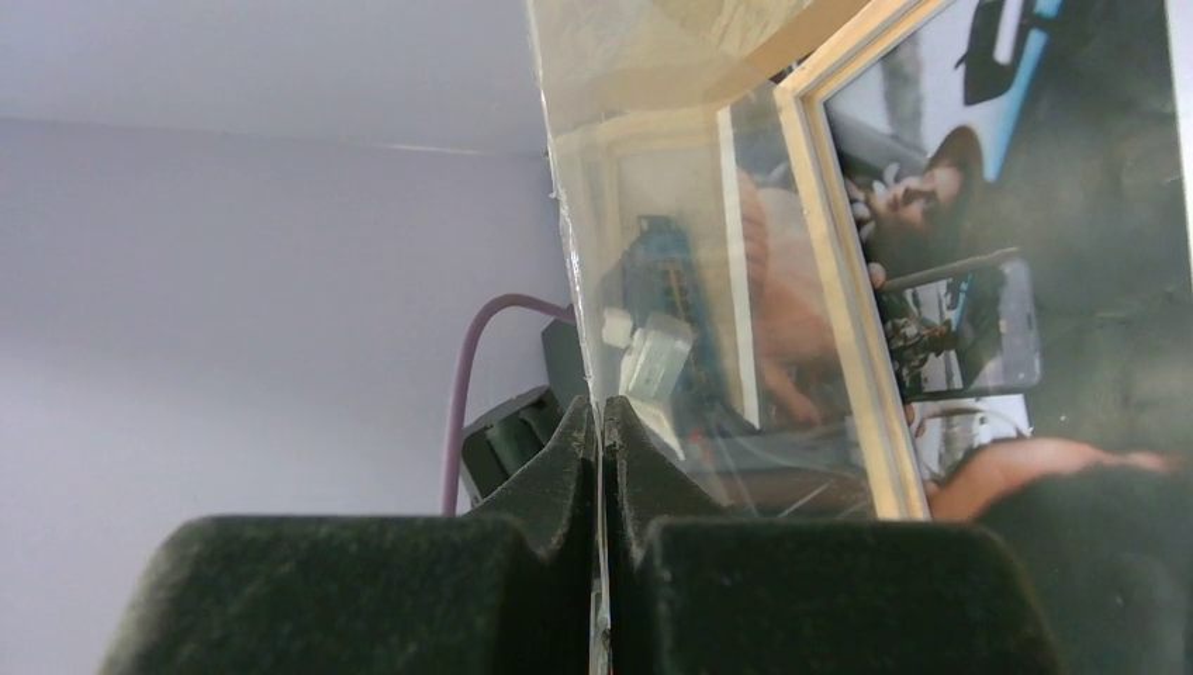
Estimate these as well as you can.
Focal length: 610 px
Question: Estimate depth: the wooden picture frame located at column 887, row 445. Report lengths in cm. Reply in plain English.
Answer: Maybe 35.0 cm.

